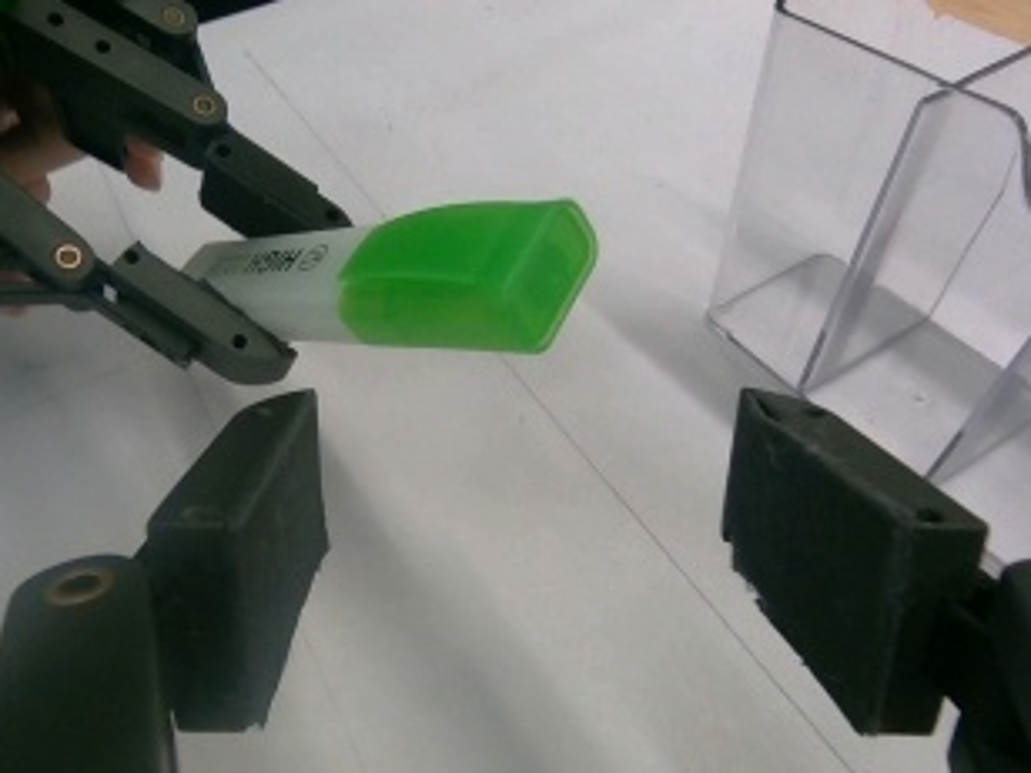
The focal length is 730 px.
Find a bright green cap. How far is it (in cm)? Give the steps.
Location: (463, 276)
Edges: (466, 205), (466, 346)
Size in the image = 346 - 205 = 141 px
Actual size ≈ 2.3 cm
Depth = focal length × actual size / size in the image = 730 × 2.3 / 141 = 11.9 cm
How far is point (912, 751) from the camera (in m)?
0.156
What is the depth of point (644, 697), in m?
0.168
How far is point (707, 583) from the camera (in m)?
0.183
